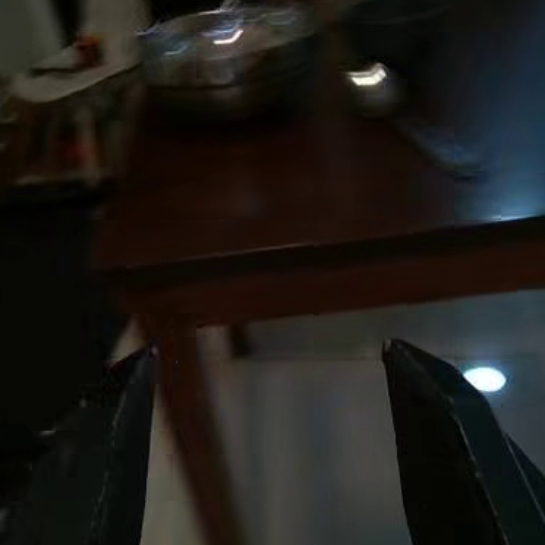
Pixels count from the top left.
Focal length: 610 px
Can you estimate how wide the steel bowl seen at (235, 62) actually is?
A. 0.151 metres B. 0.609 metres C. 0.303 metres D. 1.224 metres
A.

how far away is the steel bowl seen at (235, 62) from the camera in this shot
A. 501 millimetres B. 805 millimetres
A.

